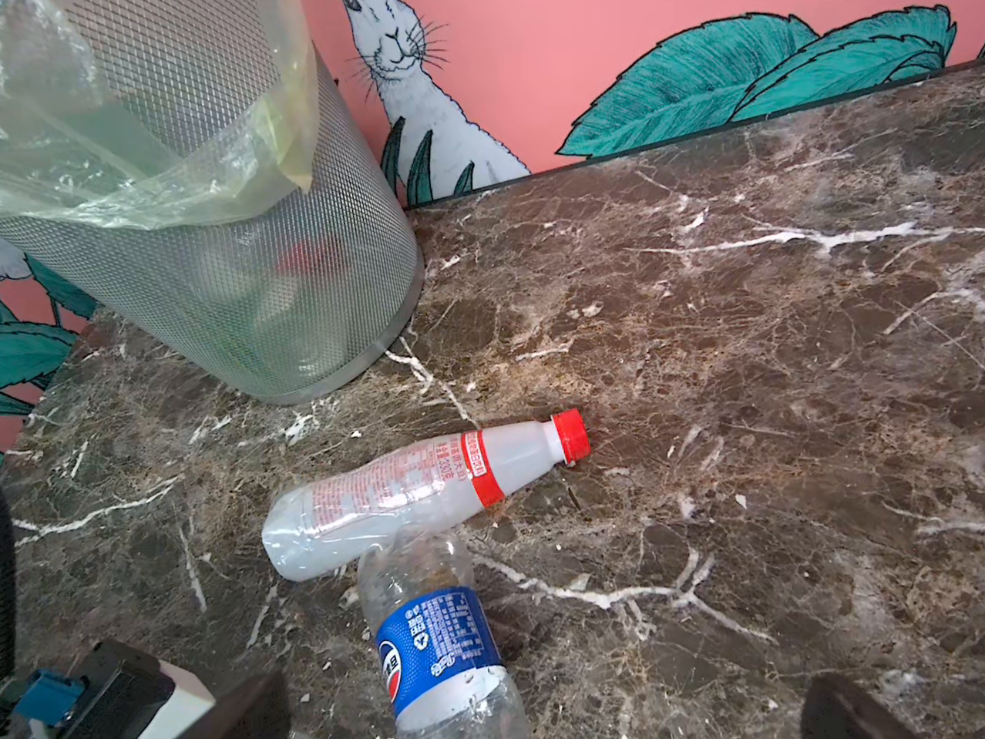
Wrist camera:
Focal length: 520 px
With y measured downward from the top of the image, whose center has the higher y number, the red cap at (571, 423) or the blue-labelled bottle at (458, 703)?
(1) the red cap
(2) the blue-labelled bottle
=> (2) the blue-labelled bottle
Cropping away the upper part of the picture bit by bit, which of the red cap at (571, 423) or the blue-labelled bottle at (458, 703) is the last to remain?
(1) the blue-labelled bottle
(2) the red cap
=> (1) the blue-labelled bottle
